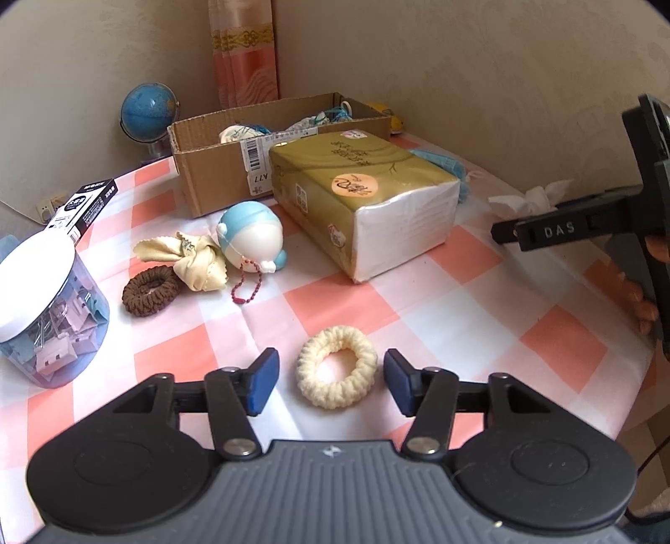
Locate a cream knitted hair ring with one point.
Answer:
[336,366]

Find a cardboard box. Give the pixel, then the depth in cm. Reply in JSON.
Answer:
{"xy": [217, 171], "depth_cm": 25.3}

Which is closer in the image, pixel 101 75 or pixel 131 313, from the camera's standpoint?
pixel 131 313

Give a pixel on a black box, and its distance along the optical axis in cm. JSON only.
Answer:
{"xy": [83, 205], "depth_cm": 29.0}

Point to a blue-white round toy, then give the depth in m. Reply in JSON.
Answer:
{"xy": [250, 237], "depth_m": 0.196}

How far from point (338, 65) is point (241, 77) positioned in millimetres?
327

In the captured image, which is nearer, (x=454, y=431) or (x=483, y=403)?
(x=483, y=403)

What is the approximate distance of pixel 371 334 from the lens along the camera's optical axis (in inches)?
7.17

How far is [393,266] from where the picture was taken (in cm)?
21.8

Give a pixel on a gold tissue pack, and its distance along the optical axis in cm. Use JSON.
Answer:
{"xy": [359, 200], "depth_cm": 17.7}

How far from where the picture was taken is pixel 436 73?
1.155ft

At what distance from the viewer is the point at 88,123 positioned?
0.787 m

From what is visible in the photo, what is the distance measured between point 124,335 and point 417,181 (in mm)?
228

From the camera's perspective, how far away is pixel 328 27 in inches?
19.36

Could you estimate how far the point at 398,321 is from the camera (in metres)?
0.189

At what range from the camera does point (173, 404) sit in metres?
0.079

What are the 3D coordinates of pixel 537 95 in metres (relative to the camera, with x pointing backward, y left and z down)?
(-0.244, -0.230, -0.208)

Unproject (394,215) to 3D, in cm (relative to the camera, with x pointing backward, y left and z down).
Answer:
(-18.6, -3.9, -4.1)

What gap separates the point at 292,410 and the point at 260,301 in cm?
8.0

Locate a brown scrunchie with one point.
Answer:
(150, 290)

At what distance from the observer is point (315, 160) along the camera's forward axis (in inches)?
8.57

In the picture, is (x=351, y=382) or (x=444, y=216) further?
(x=444, y=216)

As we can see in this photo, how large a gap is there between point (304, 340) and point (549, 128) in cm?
33.7
